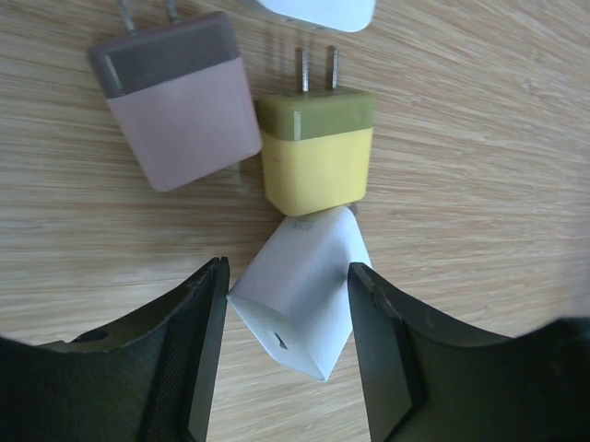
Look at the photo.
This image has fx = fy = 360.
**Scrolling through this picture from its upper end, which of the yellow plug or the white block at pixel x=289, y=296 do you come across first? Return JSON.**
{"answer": "the yellow plug"}

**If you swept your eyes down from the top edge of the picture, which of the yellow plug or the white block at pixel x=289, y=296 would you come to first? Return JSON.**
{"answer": "the yellow plug"}

